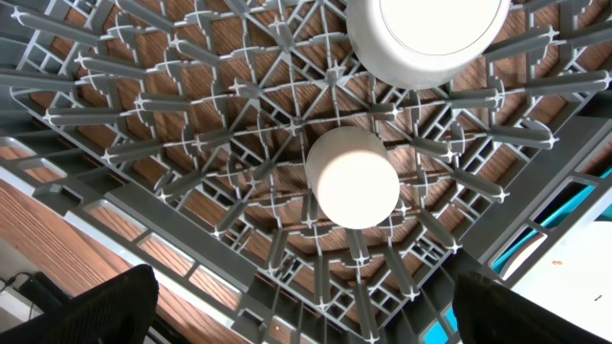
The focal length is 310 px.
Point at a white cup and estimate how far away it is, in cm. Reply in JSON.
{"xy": [419, 38], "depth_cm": 21.4}
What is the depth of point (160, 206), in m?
0.317
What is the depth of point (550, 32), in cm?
20.9
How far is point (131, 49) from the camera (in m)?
0.301
